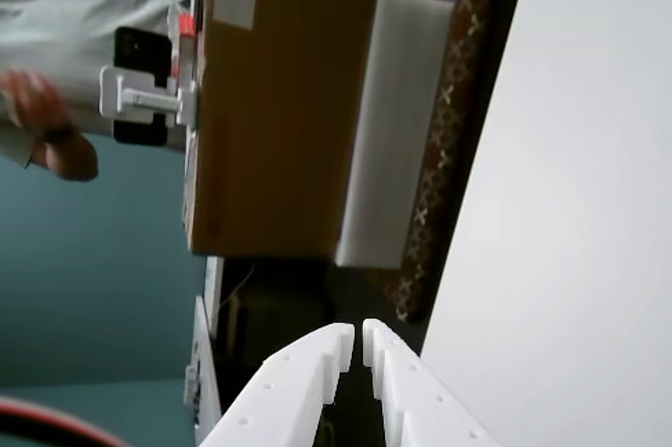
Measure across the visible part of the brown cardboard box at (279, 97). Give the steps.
Actual size ≈ 22.2 cm
Edge pixels: (200, 92), (357, 103)
Apparent size = √((357 - 200)² + (103 - 92)²) = 157 px
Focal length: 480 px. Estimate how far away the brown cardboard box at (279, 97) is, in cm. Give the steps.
Distance = focal length · actual size / apparent size = 480 · 22.2 / 157 = 67.9 cm
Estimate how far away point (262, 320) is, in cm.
220.9
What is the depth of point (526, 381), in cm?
33.4
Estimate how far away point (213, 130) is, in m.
0.665
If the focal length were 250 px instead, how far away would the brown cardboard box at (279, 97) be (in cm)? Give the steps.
Distance = focal length · actual size / apparent size = 250 · 22.2 / 157 = 35.4 cm
